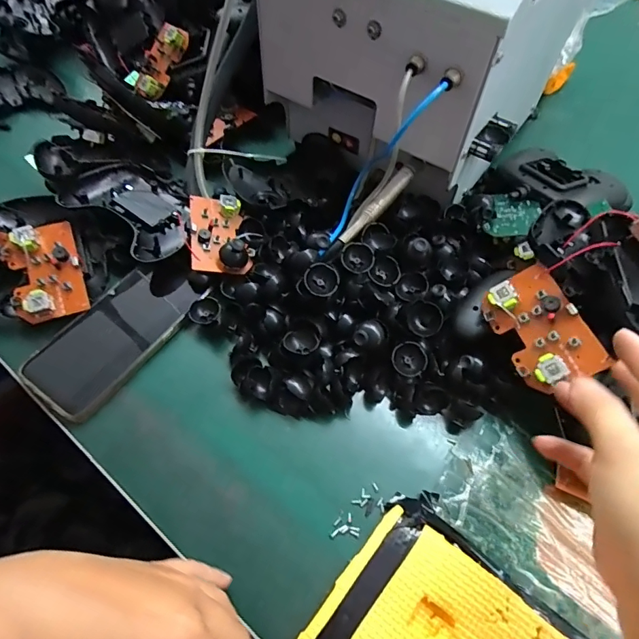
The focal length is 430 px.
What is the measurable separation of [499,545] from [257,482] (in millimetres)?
177

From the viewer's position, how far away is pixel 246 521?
12.19 inches

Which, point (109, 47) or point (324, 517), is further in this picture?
point (109, 47)

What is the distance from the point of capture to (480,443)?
0.345 meters

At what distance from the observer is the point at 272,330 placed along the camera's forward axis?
0.371m

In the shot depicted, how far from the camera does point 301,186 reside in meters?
0.469

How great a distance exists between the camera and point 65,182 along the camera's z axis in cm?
41.9

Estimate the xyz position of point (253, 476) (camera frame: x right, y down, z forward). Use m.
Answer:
(-0.049, 0.118, 0.326)

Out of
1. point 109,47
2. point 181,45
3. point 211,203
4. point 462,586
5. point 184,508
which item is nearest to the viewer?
point 462,586

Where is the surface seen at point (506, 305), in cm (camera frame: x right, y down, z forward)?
(14.5, -1.1, 33.5)

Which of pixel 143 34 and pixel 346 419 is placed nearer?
pixel 346 419

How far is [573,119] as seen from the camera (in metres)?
0.583

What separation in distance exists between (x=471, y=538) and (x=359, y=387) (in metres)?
0.135

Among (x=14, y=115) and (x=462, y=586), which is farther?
(x=14, y=115)

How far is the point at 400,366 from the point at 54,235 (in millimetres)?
338

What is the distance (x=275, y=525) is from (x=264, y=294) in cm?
18.2

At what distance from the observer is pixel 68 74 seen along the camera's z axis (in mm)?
645

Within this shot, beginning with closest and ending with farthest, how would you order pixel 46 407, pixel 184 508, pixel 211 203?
pixel 184 508, pixel 46 407, pixel 211 203

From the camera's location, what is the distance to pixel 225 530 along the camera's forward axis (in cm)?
30.5

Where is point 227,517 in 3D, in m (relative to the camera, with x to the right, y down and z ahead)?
(-0.066, 0.141, 0.309)

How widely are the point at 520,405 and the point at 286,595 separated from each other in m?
0.227

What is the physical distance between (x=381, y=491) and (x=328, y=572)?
0.214ft

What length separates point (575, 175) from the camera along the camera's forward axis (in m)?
0.460
